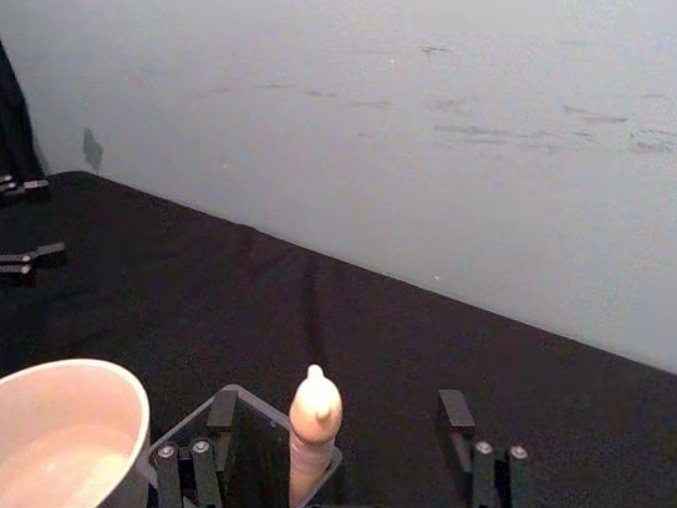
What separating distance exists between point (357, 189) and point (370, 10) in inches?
6.34

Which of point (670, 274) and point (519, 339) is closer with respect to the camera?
point (670, 274)

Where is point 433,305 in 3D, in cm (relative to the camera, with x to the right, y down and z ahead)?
(8.6, 4.7, 45.1)

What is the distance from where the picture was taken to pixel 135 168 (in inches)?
28.45

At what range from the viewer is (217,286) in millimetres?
494

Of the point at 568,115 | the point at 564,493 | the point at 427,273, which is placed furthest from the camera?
the point at 427,273

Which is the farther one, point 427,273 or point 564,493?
point 427,273

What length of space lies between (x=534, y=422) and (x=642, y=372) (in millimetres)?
102

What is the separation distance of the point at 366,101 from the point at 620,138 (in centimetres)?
20.1

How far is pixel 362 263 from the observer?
52.2 cm

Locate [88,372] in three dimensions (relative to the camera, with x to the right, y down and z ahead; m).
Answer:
(-0.157, 0.075, 0.301)

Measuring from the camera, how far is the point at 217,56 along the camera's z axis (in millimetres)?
517

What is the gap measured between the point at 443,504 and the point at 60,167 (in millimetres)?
884

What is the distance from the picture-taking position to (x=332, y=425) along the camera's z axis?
0.153 metres

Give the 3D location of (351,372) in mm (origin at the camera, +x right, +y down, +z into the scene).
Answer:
(10, 93, 385)

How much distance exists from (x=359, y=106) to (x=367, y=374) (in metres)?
0.233

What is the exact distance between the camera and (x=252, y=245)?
1.839 ft

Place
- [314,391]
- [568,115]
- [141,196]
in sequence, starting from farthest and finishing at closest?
[141,196] > [568,115] > [314,391]

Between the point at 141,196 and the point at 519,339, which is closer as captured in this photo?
the point at 519,339

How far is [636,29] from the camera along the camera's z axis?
11.75 inches

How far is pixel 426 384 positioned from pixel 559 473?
10.3cm

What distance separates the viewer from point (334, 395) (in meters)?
0.154

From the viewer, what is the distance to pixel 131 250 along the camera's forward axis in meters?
0.570
